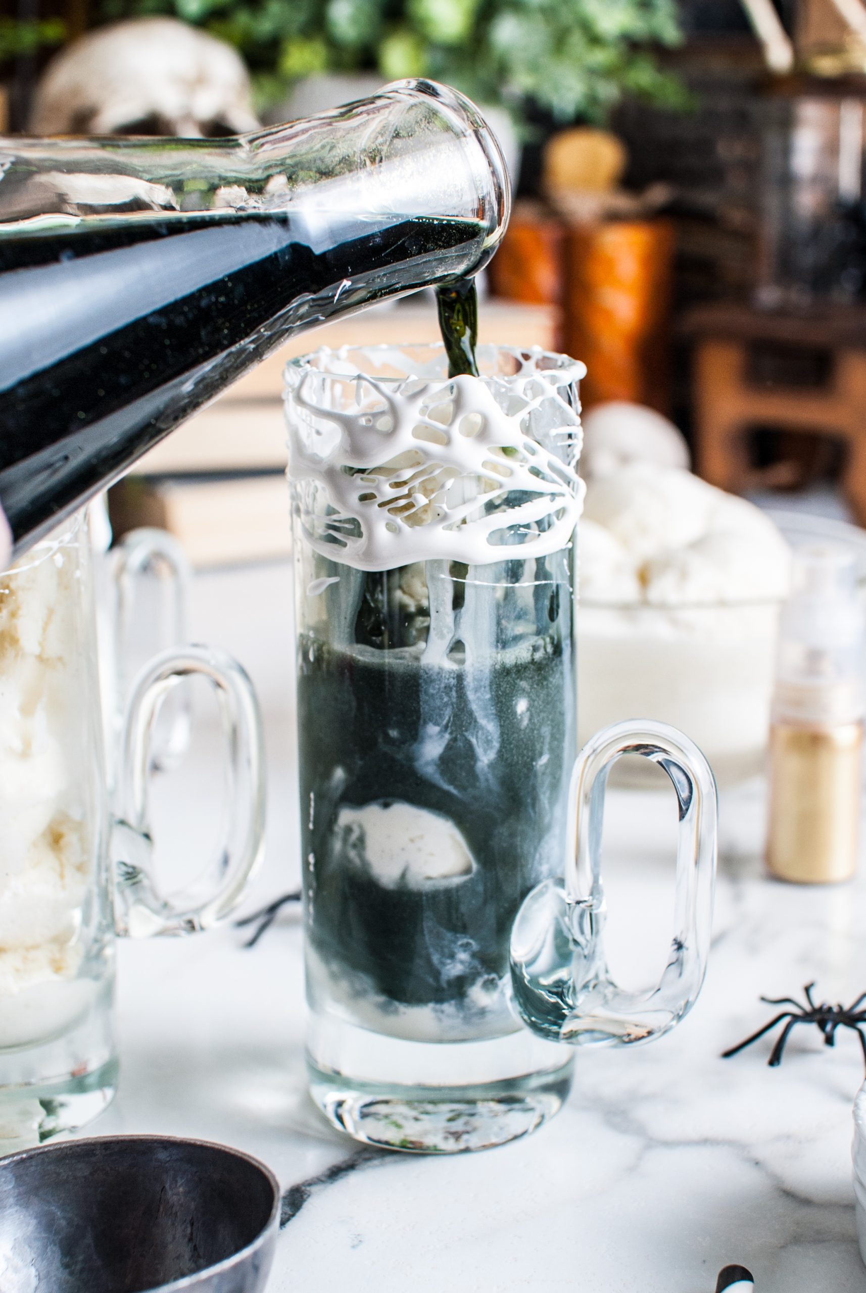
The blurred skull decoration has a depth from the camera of 107.1 cm.
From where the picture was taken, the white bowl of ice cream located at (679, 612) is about 62.0 cm away.
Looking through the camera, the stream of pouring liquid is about 42.8 cm away.
